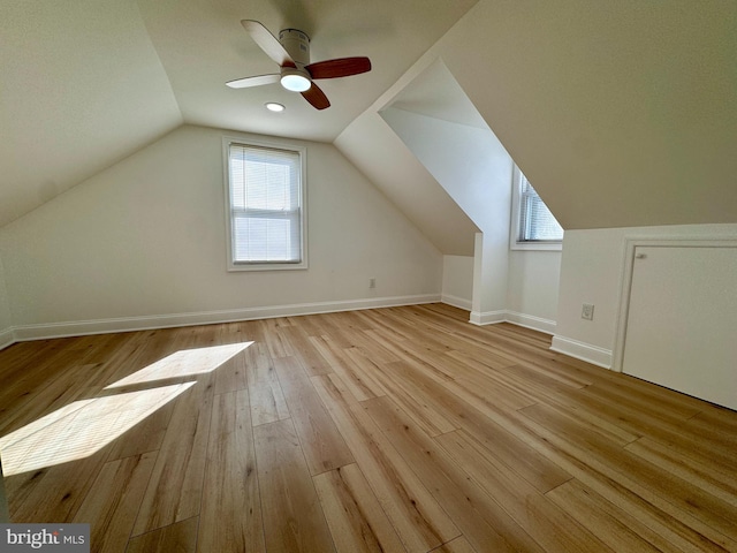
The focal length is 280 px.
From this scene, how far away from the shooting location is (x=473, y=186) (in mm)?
3113

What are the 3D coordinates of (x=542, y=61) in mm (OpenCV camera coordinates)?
(980, -1206, 1560)

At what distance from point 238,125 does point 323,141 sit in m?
0.99

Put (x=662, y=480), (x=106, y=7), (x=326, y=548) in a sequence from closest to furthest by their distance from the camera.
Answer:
(x=326, y=548) < (x=662, y=480) < (x=106, y=7)

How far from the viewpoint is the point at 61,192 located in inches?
101

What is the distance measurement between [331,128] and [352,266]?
173 centimetres

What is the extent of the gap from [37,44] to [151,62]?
0.70 metres

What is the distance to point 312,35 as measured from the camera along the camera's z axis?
1.76 metres

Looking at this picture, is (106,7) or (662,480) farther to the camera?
(106,7)

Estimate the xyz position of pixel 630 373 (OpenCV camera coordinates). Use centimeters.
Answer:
(192, 71, 203)

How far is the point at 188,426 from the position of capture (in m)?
1.43

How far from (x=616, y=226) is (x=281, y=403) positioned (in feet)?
8.76

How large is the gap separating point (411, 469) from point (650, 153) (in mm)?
2112

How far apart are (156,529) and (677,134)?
281cm

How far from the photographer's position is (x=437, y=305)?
4.24 metres

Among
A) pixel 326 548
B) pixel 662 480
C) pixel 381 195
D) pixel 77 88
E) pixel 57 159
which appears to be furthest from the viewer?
pixel 381 195

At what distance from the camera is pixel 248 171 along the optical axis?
10.8 feet

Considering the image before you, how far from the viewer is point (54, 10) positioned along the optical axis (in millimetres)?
1266

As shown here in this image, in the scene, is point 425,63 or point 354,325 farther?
point 354,325

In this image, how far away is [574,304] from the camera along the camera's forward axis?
236 centimetres

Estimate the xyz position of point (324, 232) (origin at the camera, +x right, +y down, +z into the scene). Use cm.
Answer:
(-59, -59, 369)

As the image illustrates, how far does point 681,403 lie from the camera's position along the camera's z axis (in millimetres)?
1678
